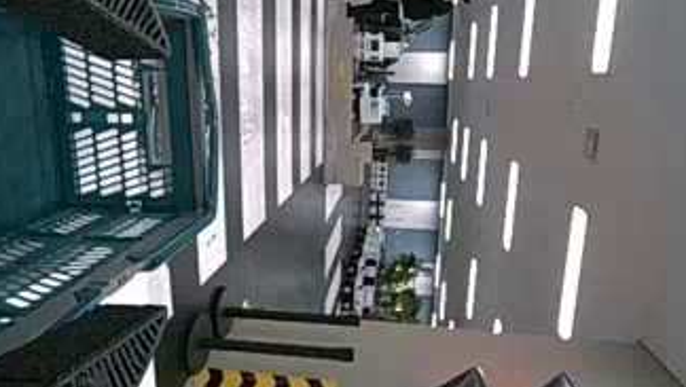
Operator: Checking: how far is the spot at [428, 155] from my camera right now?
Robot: 41.7 feet
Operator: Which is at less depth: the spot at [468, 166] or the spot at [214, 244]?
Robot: the spot at [214, 244]
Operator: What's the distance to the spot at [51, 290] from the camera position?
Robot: 0.9 feet
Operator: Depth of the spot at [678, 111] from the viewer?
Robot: 8.8 feet
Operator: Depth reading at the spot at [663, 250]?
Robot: 9.1 feet
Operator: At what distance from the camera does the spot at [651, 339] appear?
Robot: 9.4 feet
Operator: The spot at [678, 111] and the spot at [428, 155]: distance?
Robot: 33.0 feet
